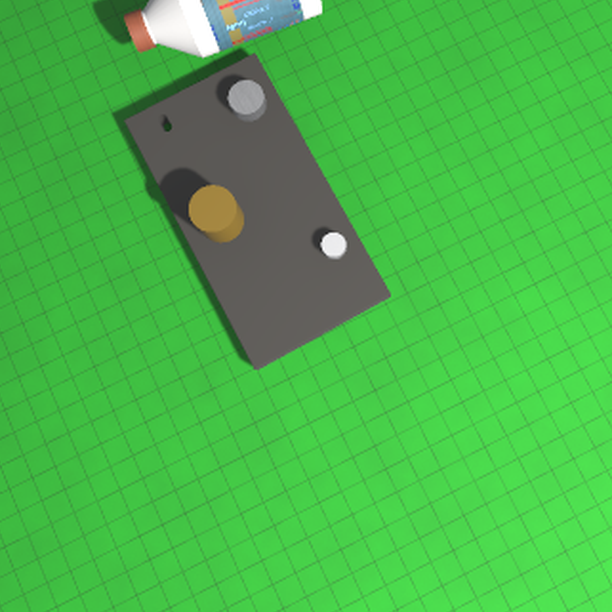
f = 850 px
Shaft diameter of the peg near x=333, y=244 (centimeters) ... 2
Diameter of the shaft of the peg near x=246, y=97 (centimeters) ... 3
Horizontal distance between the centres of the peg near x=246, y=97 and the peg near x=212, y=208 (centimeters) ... 9
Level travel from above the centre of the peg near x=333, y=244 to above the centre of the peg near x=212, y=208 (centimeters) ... 9
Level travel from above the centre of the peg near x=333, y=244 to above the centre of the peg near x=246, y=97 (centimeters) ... 13
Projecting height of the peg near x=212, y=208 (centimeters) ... 4
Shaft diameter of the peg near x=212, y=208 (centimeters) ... 3
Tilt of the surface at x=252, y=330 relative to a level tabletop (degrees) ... 0
